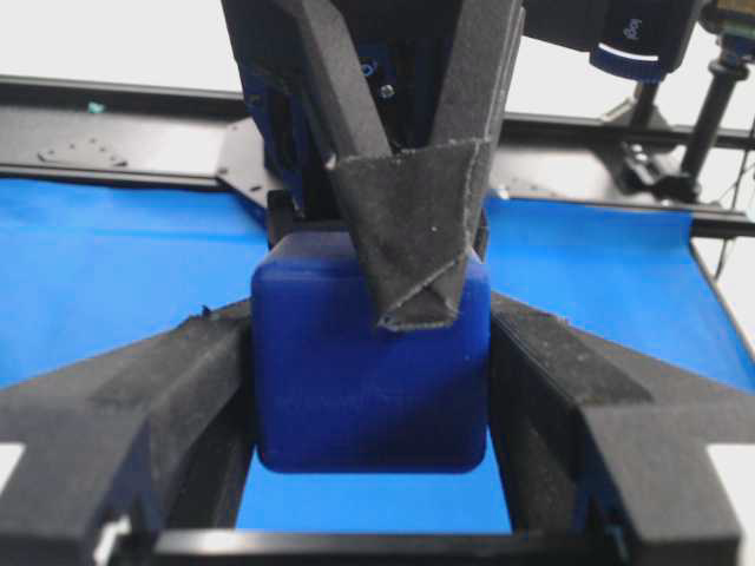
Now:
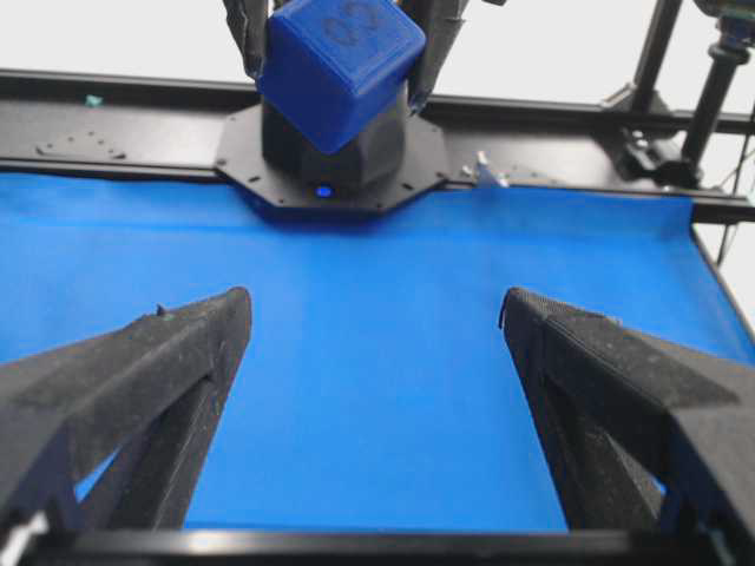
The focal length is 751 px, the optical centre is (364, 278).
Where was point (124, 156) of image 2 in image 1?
[125, 163]
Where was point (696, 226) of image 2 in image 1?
[695, 241]
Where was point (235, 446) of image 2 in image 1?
hidden
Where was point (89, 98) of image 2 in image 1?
[90, 105]
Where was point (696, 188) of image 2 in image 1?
[695, 202]
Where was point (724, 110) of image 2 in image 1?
[724, 125]
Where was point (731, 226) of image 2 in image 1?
[729, 241]
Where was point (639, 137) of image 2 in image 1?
[639, 151]
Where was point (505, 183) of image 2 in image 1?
[505, 195]
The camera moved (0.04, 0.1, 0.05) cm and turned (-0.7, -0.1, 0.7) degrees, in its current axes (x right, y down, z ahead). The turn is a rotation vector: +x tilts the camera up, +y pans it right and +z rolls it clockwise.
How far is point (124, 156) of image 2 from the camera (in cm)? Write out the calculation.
In image 1: (125, 163)
Lens distortion: small
Without the rotation = (125, 163) rotated by (0.7, 0.1, -0.7) degrees = (125, 157)
Parallax in x = 125 − 124 = 1 px, too small to triangulate
Estimated depth ≈ 65.7 cm
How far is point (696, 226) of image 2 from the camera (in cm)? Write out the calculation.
In image 1: (695, 241)
Lens distortion: small
Without the rotation = (695, 241) rotated by (0.7, 0.1, -0.7) degrees = (696, 228)
Parallax in y = 228 − 226 = 2 px, too small to triangulate
Estimated depth ≈ 63.3 cm
